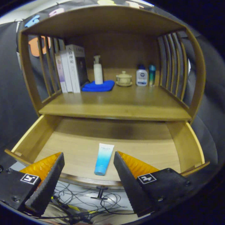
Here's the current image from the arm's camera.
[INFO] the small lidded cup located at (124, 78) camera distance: 0.48 meters.
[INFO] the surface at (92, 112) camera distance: 0.27 meters.
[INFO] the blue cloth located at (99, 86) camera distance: 0.45 meters.
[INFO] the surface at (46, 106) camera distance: 0.31 meters.
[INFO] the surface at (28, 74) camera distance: 0.23 meters.
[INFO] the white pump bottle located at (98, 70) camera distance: 0.48 meters.
